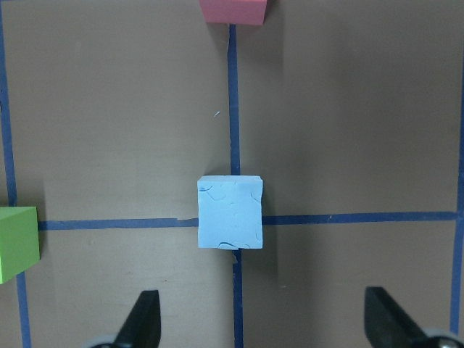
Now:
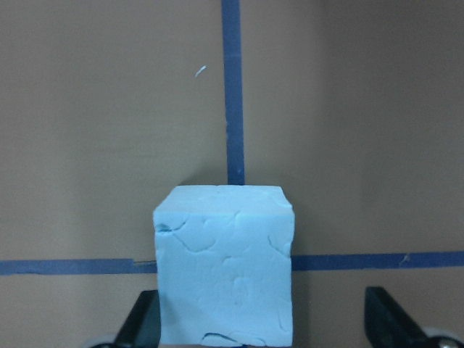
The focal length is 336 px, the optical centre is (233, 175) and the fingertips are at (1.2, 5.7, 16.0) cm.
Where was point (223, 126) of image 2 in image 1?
[228, 143]
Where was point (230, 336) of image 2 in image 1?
[232, 243]
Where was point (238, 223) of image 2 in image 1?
[236, 186]
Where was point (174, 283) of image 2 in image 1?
[206, 216]
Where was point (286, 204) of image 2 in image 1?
[260, 179]
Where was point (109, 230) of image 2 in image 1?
[164, 201]
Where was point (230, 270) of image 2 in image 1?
[232, 210]
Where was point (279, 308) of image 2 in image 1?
[256, 228]
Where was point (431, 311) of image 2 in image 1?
[346, 248]
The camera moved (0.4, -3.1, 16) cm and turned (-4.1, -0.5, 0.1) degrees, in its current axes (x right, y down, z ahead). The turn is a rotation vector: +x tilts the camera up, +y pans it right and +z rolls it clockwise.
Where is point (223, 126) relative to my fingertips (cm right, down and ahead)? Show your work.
Same point in image 1: (228, 143)
Lens distortion: small
With the camera's turn undone = (228, 143) rotated by (4.1, 0.5, -0.1) degrees = (231, 119)
Disparity in x = 231 - 223 = 8 px, too small to triangulate
Depth: about 19.2 cm
Right of the camera = (x - centre x) * depth / focal length = (223 - 233) * 19.2 / 336 = -0.6 cm
Down from the camera = (y - centre y) * depth / focal length = (126 - 175) * 19.2 / 336 = -2.8 cm
Offset = (right, down, depth) - fingertips = (-0.6, -2.8, 19.2) - (1.2, 5.7, 16.0) = (-1.8, -8.5, 3.2) cm
Would the fingertips close on that exact spot? no
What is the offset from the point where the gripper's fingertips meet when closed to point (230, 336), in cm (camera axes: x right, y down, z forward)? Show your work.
Same point in image 1: (232, 243)
Lens distortion: small
With the camera's turn undone = (232, 243) rotated by (4.1, 0.5, -0.1) degrees = (235, 218)
Disparity in y = 218 - 336 = -118 px
Pixels from centre = 218 - 175 = 43 px
Depth = (focal length * move down - pixels from centre * move ahead) / disparity = (336 * (-3.1) - 43 * 16) / (-118) = (-1041.6 - 688) / (-118) = -1729.6 / (-118) = 14.7 cm
Right of the camera = (x - centre x) * depth / focal length = (230 - 233) * 14.7 / 336 = -0.1 cm
Down from the camera = (y - centre y) * depth / focal length = (336 - 175) * 14.7 / 336 = 7.0 cm
Offset = (right, down, depth) - fingertips = (-0.1, 7.0, 14.7) - (1.2, 5.7, 16.0) = (-1.3, 1.3, -1.3) cm
Would the fingertips close on that exact spot? maybe
